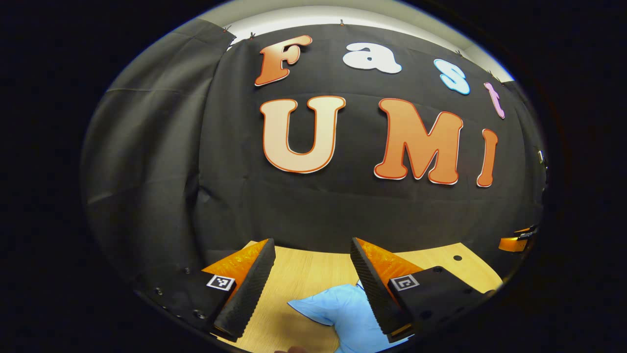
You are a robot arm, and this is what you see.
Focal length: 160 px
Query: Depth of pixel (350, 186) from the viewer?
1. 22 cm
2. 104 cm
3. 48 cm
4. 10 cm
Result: 3
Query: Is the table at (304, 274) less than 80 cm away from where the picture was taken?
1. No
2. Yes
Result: 2
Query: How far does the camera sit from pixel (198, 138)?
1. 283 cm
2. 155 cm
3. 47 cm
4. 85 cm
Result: 3
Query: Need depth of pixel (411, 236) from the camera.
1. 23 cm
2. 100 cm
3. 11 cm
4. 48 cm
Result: 4
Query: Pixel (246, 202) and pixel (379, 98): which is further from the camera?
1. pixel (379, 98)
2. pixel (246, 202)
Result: 2
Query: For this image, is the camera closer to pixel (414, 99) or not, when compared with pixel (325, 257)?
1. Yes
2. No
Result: 1
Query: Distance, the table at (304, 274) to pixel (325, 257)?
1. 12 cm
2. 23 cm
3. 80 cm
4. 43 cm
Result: 1
